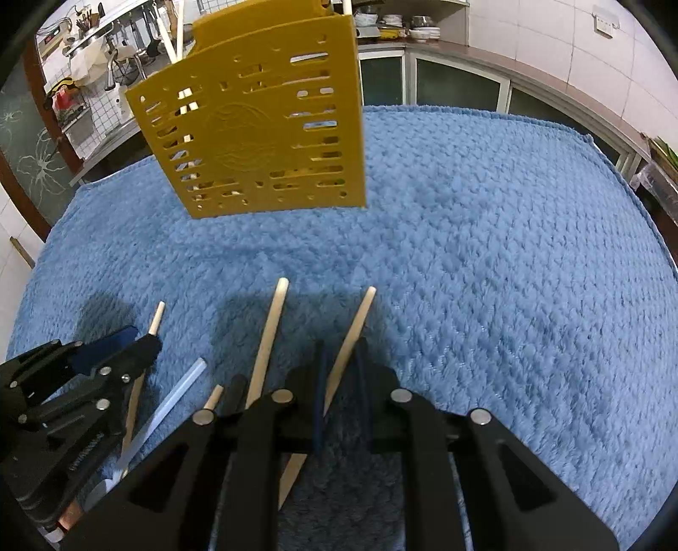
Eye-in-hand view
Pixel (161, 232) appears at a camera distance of 8 in.
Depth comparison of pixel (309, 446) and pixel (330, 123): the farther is pixel (330, 123).
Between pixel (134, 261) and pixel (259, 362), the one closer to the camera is pixel (259, 362).
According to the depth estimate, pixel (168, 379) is 5 in from the camera.
